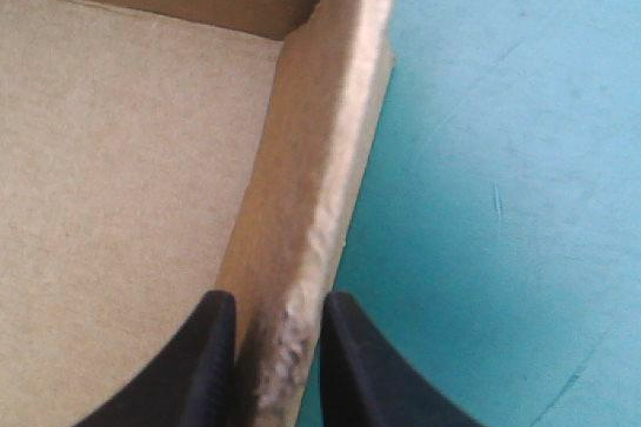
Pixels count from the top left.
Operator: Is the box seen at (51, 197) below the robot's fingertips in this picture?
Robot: No
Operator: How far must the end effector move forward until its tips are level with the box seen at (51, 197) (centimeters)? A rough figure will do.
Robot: 9 cm
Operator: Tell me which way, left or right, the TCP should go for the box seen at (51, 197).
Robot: Left
